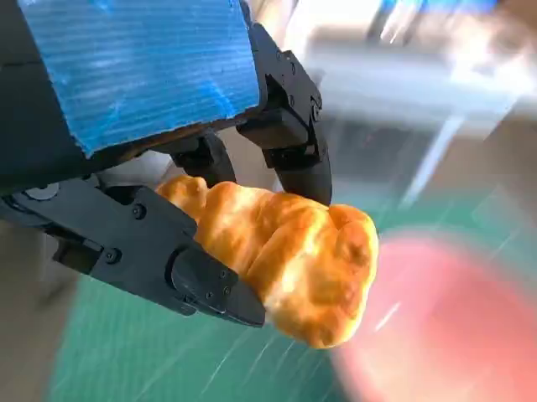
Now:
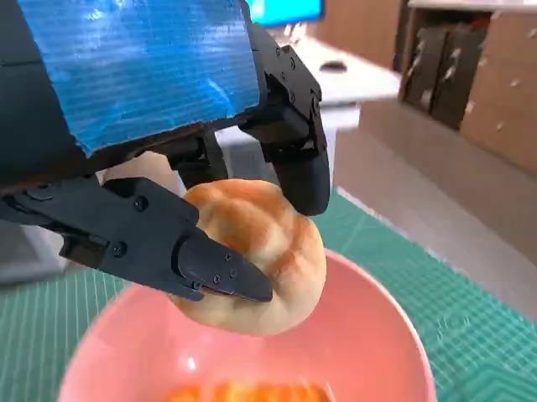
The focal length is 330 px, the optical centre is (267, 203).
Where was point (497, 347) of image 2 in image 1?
out of view
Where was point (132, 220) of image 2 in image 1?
on the gripper
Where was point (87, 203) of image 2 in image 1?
on the gripper
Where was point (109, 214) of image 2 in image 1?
on the gripper
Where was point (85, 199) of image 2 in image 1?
on the gripper
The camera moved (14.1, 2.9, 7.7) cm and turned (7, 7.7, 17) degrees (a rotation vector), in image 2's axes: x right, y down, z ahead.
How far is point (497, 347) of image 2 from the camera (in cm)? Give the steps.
Same point in image 1: out of view, so can't triangulate
Depth ≈ 28.7 cm
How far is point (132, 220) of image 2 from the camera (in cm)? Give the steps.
Same point in image 1: it moves with the camera, so can't triangulate
Depth ≈ 8.9 cm
